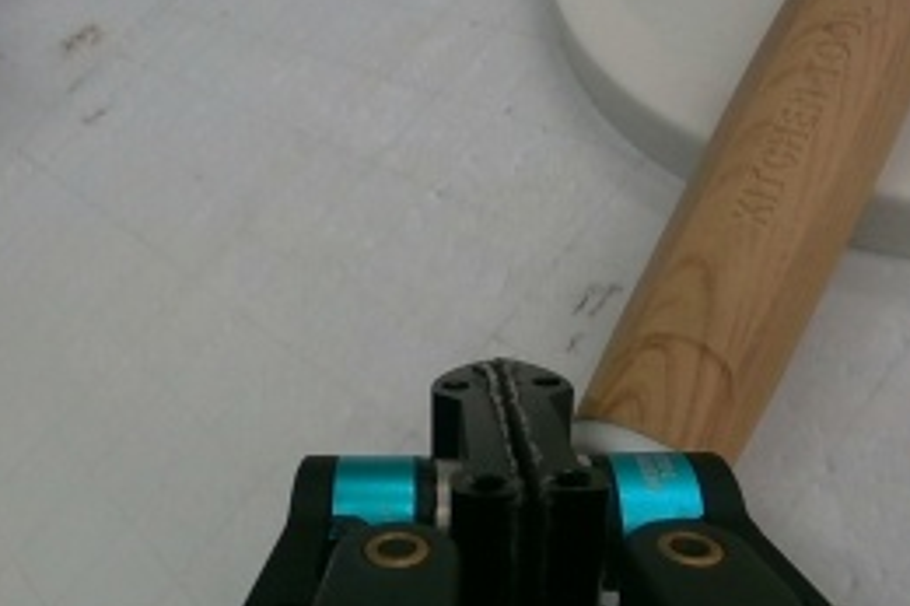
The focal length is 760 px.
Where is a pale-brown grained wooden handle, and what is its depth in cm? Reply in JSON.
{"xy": [754, 239], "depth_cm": 10.9}
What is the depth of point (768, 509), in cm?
10.9
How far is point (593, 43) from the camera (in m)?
0.152
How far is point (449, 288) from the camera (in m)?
0.153
